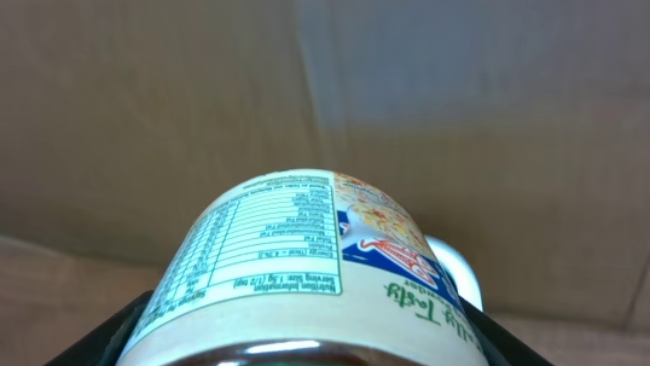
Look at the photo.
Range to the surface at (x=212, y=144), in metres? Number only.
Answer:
0.219
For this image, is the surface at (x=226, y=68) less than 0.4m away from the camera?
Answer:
yes
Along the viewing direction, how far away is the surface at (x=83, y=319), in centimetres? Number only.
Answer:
27.9
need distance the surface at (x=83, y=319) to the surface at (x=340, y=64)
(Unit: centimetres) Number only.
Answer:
26.2
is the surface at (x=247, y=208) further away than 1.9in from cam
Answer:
yes
